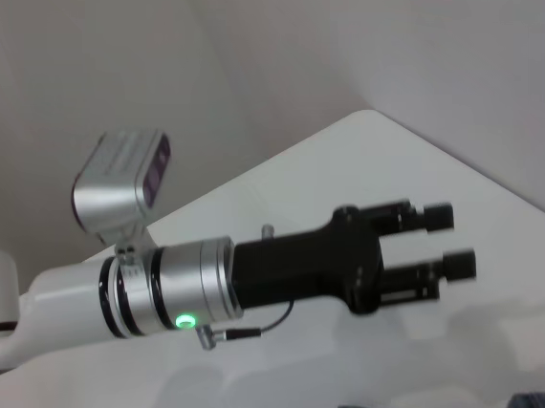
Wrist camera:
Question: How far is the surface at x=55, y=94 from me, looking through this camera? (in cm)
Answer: around 121.5 centimetres

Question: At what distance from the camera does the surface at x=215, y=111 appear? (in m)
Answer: around 1.412 metres

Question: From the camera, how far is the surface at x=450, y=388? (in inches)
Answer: around 17.7 inches

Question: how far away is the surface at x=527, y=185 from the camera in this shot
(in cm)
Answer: around 56.2 centimetres

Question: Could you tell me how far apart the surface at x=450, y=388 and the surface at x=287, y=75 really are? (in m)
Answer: around 0.727 metres

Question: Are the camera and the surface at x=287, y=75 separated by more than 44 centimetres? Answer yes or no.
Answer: yes

